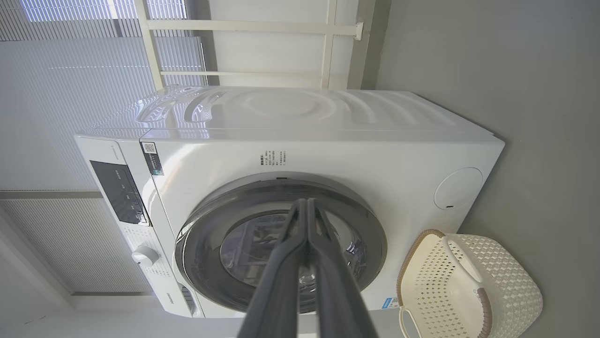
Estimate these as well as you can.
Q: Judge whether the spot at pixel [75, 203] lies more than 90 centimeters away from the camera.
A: yes
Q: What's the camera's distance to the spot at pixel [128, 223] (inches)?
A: about 18.9 inches
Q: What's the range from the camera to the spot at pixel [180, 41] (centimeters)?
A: about 96.5 centimeters
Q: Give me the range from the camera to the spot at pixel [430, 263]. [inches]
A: about 22.7 inches
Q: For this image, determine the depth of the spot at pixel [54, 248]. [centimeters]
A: about 146.1 centimeters
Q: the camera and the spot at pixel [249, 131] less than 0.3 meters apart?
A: no
